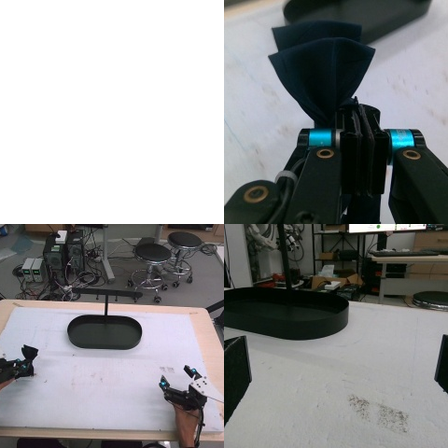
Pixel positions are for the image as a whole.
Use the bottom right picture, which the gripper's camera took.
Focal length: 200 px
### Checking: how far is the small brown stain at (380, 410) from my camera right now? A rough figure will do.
18 centimeters.

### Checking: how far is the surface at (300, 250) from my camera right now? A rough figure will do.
315 centimeters.

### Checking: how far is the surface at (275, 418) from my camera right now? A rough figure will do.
16 centimeters.

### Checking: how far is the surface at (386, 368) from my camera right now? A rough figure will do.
23 centimeters.

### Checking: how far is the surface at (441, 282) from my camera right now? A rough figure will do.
175 centimeters.

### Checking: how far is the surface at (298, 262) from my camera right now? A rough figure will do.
325 centimeters.

